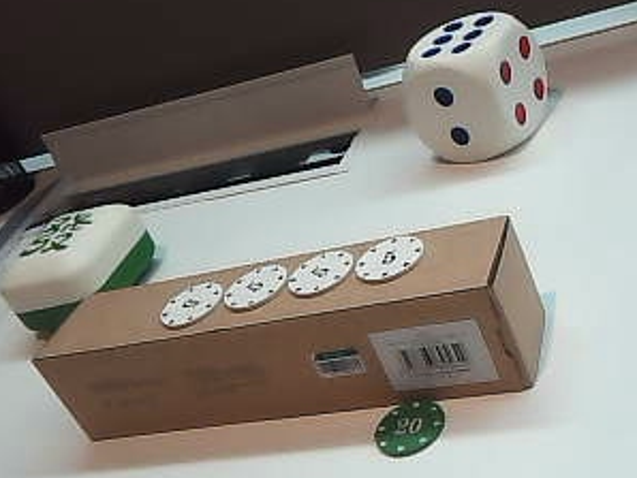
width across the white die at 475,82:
10.8 centimetres
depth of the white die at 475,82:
67.3 centimetres
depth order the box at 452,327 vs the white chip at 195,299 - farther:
the white chip
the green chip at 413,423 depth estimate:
50.8 centimetres
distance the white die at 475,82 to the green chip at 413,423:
27.9 centimetres
